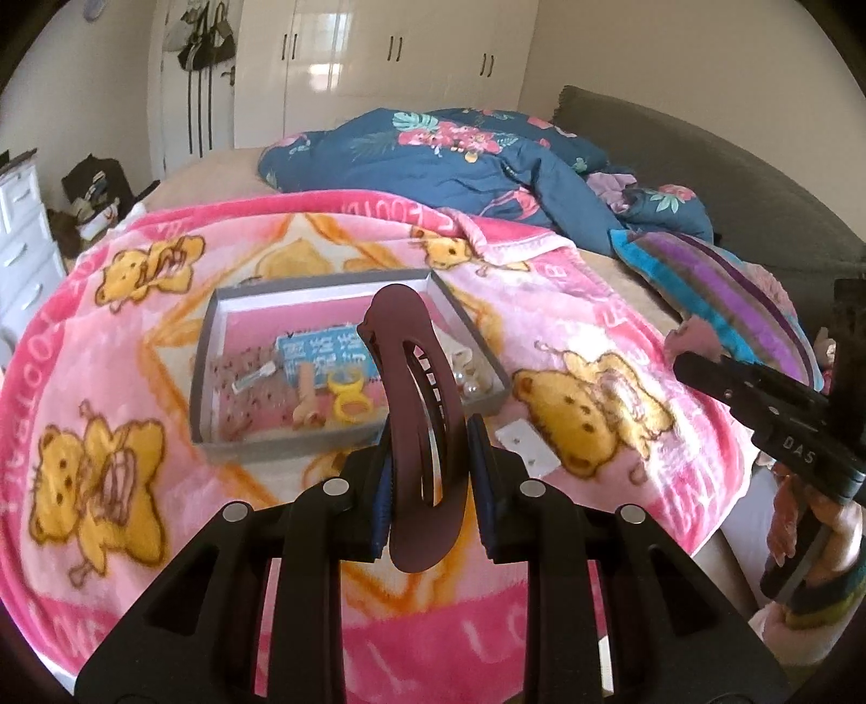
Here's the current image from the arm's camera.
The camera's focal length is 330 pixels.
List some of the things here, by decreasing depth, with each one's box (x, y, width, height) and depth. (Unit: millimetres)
1. blue floral comforter: [259, 108, 453, 148]; 656 mm
2. blue packet: [276, 324, 103, 64]; 362 mm
3. yellow scissors: [327, 367, 47, 57]; 314 mm
4. gray storage box: [189, 269, 322, 193]; 243 mm

